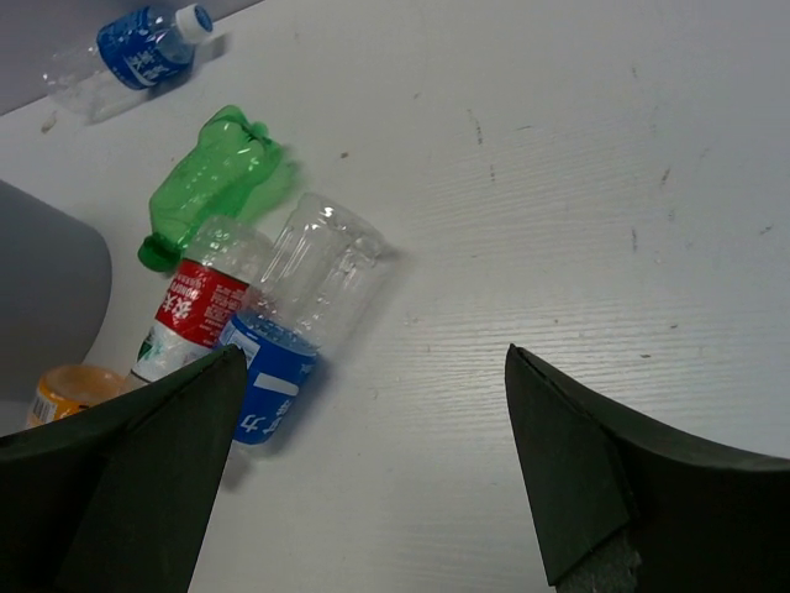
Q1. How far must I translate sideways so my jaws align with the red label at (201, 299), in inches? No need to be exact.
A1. Left 5 inches.

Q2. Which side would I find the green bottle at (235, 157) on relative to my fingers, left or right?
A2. Left.

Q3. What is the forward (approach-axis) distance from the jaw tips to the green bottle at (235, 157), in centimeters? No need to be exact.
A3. 24 centimeters.

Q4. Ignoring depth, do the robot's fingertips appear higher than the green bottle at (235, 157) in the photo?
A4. No.

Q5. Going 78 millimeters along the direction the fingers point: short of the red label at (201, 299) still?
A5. Yes.

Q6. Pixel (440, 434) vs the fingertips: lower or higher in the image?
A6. Lower.

